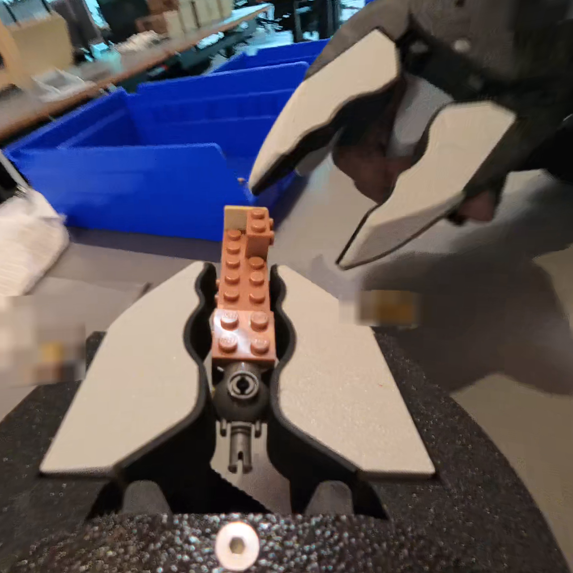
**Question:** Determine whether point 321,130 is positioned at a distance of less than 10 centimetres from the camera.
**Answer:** no

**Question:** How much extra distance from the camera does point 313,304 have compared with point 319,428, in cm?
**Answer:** 4 centimetres.

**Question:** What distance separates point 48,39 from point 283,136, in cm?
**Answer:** Somewhere around 207 centimetres.

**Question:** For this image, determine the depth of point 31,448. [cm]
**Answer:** Its depth is about 6 centimetres.

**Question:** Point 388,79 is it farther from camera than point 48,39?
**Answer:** no

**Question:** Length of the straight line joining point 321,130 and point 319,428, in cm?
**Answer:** Around 14 centimetres, point to point.

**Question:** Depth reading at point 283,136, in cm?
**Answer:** Around 17 centimetres.

